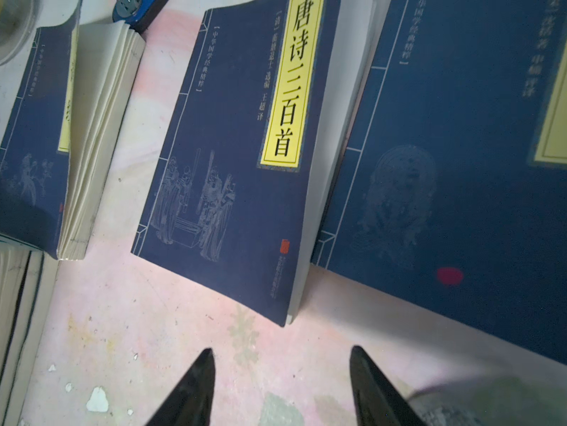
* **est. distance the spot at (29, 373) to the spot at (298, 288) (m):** 0.246
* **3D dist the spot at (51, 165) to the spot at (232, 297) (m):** 0.202
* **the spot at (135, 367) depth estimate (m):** 0.170
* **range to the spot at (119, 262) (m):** 0.186
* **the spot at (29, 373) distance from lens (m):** 0.188
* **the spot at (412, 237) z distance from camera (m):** 0.127
